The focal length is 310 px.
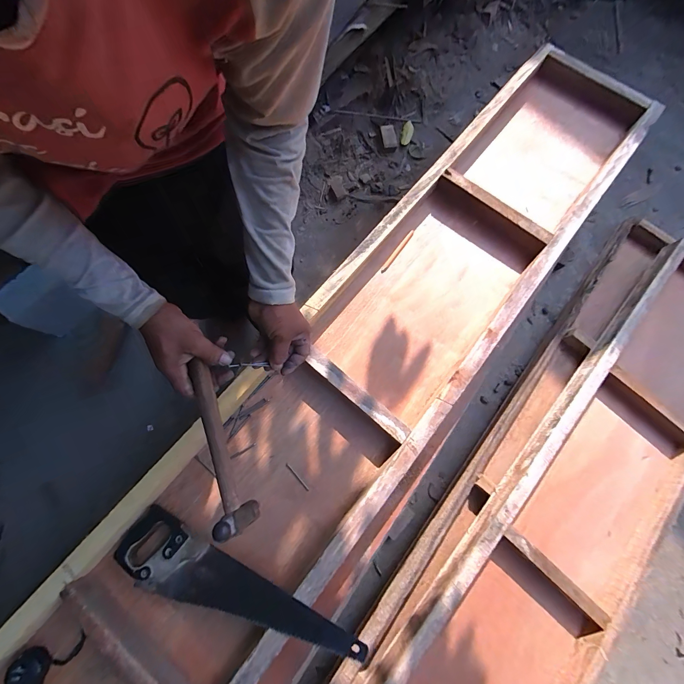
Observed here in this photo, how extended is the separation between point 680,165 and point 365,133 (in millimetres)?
1454

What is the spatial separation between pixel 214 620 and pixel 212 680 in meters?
0.084

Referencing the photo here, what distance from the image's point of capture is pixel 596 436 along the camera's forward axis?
39.25 inches

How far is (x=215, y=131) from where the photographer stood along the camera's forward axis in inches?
16.49

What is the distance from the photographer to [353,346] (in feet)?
2.529

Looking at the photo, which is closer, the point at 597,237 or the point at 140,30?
the point at 140,30

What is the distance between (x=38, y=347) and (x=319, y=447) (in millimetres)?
1094

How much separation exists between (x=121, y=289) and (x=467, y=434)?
3.465 ft

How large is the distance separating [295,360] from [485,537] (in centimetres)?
72.8

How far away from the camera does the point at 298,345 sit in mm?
512

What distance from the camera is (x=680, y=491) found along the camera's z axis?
91.6cm

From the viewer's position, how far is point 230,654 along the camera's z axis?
0.593 meters

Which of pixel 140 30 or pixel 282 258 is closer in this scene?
pixel 140 30

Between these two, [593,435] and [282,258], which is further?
[593,435]

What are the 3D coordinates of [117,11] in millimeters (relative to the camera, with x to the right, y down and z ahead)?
(-125, -184, 175)

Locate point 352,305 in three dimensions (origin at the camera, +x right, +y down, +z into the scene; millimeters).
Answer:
(28, -93, 800)

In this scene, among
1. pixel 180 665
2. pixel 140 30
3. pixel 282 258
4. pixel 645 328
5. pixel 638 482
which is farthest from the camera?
pixel 645 328

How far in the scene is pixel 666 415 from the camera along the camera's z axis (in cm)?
98.1

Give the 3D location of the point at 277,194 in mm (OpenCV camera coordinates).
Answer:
(-84, -194, 413)

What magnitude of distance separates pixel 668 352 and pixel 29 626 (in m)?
1.889

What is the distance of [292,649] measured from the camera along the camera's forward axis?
0.676m

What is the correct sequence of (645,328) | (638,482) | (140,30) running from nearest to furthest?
1. (140,30)
2. (638,482)
3. (645,328)

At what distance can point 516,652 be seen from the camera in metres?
0.835
